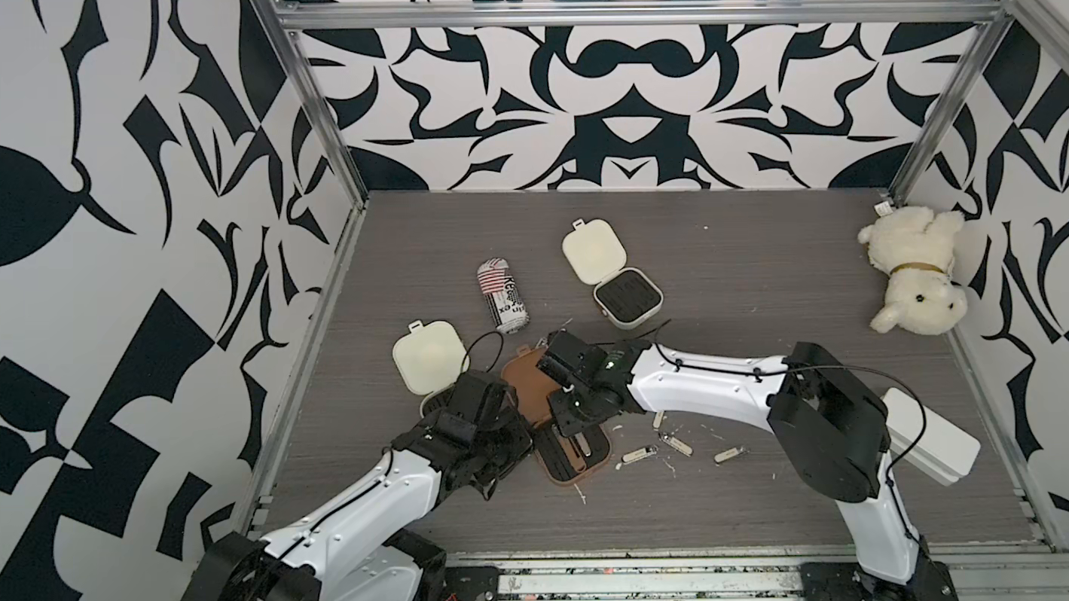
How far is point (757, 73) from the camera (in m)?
1.05
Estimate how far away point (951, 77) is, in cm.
105.1
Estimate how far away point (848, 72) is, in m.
1.05
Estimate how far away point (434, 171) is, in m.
1.23
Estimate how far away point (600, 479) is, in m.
0.85
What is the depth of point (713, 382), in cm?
57.5
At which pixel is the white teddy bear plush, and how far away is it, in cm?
(915, 246), 103.0 cm
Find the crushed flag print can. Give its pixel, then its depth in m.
(510, 310), 1.000 m
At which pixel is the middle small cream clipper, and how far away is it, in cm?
(686, 448), 88.0 cm
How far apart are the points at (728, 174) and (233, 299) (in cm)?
94.6
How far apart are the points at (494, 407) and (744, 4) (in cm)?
76.3
